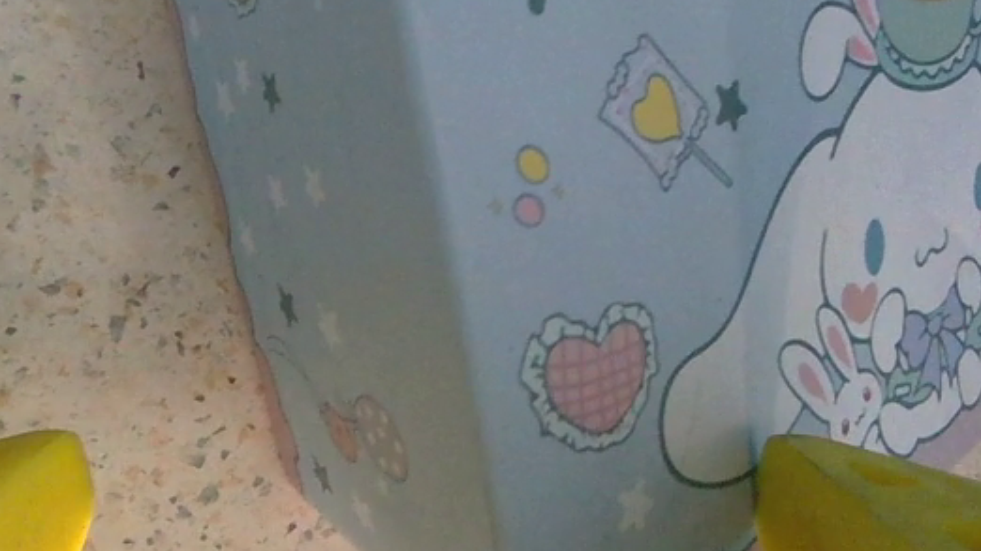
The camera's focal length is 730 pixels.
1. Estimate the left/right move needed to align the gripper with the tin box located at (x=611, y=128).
From here, 0.019 m to the right.
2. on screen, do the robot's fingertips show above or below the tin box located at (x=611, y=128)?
In the image, the robot's fingertips are below the tin box located at (x=611, y=128).
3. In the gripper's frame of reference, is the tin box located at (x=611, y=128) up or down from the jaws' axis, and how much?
Nudge it 0.046 m up.
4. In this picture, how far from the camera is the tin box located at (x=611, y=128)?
It's about 0.073 m away.
